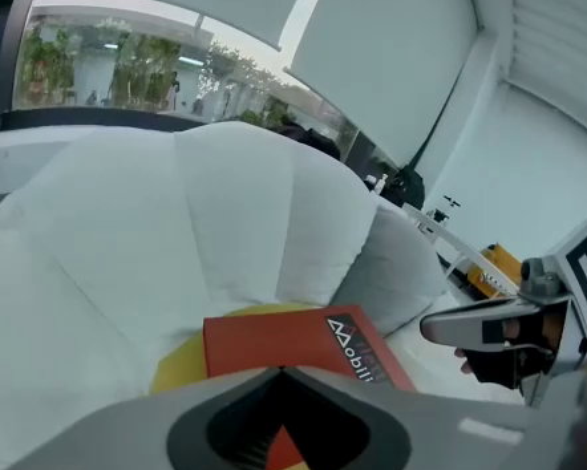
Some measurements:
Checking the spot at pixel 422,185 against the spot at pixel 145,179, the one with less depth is the spot at pixel 145,179.
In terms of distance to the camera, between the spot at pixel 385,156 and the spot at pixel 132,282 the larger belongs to the spot at pixel 385,156.
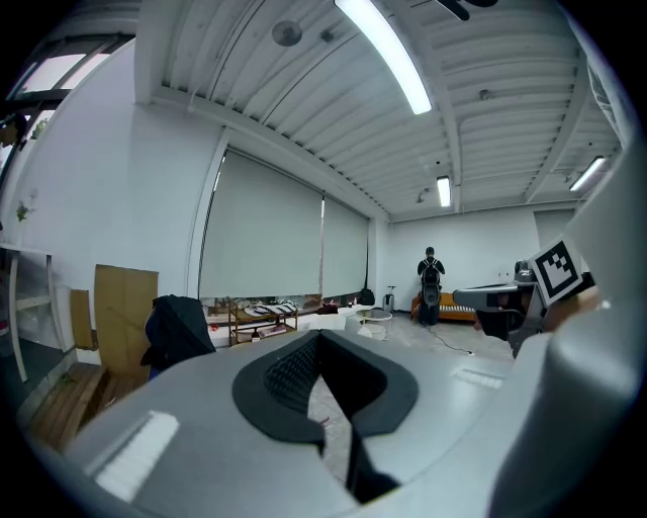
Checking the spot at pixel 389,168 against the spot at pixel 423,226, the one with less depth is the spot at pixel 389,168.
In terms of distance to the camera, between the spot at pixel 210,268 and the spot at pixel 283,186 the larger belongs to the spot at pixel 283,186.
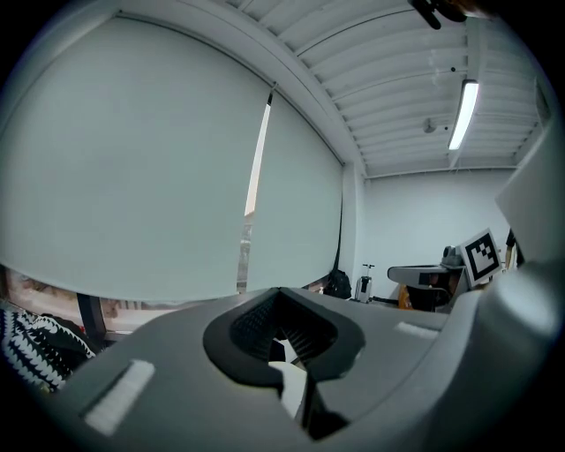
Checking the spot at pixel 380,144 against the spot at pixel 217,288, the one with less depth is the spot at pixel 217,288.
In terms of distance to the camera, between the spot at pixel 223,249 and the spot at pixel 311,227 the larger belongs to the spot at pixel 311,227.
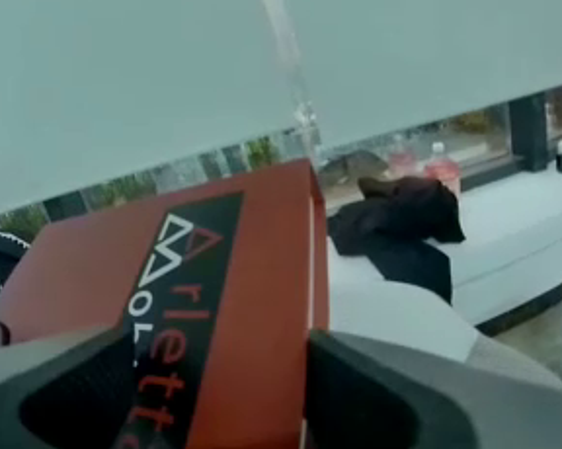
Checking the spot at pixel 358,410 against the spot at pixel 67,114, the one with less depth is the spot at pixel 358,410.
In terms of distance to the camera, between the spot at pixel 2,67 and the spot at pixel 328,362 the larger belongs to the spot at pixel 2,67.
